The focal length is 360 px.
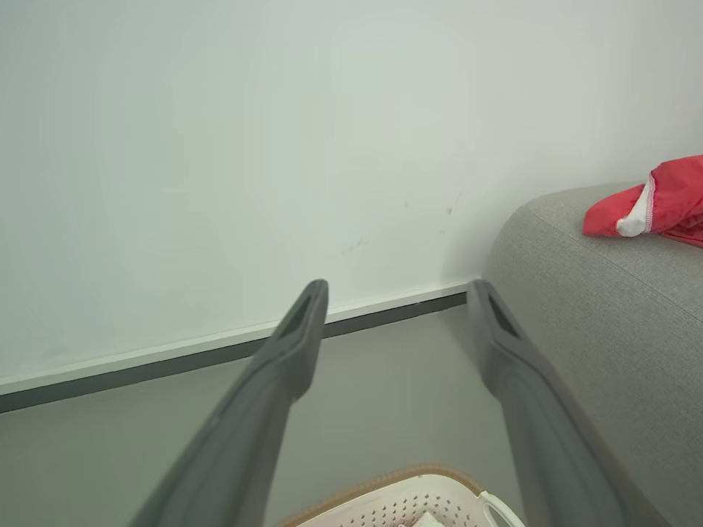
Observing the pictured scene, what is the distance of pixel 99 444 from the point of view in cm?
55.0

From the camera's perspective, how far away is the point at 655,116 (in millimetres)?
705

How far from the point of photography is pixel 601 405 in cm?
41.5

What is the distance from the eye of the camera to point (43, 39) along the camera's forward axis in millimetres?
401

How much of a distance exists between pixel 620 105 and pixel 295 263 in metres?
0.728

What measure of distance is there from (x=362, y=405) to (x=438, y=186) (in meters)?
0.416

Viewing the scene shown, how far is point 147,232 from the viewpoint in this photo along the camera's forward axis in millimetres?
538

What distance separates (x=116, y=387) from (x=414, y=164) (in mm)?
640

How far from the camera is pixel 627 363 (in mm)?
377

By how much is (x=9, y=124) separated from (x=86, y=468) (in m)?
0.458

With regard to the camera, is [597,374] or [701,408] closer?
[701,408]

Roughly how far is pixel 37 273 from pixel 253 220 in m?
0.294

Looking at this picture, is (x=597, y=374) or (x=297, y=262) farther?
(x=297, y=262)

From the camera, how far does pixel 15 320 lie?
542 millimetres

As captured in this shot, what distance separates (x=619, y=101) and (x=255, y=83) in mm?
698

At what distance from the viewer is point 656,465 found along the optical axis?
1.155ft

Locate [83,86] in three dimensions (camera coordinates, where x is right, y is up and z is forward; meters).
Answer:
(-0.304, 0.201, 0.433)

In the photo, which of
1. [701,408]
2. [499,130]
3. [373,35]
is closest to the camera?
[701,408]

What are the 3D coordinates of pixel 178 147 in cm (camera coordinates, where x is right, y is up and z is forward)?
(-22.4, 15.1, 49.4)

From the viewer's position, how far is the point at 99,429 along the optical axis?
571mm

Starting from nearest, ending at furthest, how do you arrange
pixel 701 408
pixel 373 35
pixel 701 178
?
pixel 701 408, pixel 701 178, pixel 373 35

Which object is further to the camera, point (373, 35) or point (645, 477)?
point (373, 35)

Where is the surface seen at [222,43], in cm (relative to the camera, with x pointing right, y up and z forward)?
(-15.3, 26.5, 45.0)
